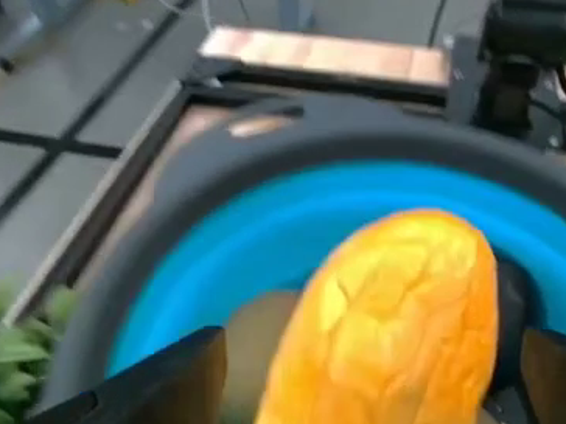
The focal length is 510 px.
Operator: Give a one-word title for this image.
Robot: Gripping
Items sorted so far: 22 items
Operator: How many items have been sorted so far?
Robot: So far, 22 items have been sorted.
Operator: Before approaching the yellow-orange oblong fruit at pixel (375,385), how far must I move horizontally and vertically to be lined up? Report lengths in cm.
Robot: 0.0 centimetres to the left, 1.0 centimetres down
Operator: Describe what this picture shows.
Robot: A bright yellow-orange oblong object is held between dark gripper fingers above a round container with a blue inside and a dark grey rim.
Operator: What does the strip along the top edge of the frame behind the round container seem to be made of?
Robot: Light-coloured wood
